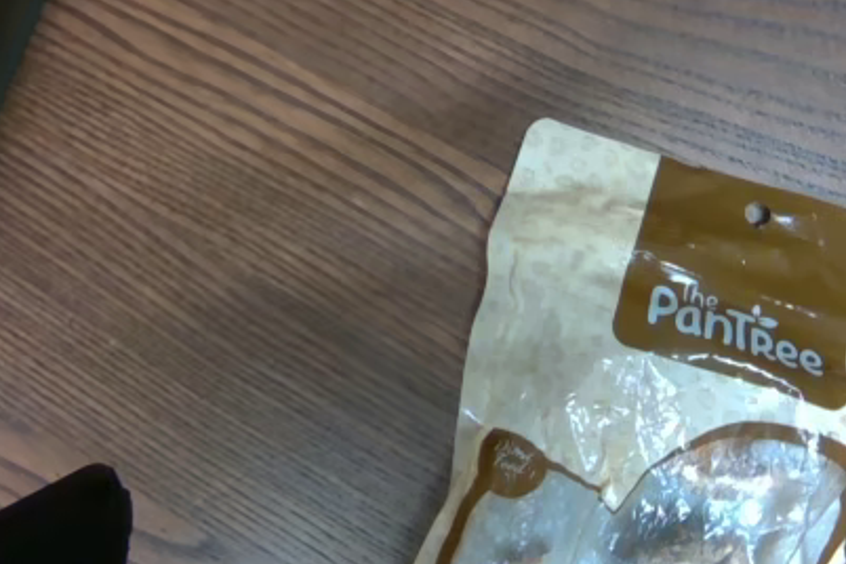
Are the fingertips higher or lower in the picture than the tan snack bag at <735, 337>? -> lower
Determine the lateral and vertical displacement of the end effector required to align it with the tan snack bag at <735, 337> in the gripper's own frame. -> 0.075 m right; 0.034 m down
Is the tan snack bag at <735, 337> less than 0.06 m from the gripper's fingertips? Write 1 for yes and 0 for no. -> 0
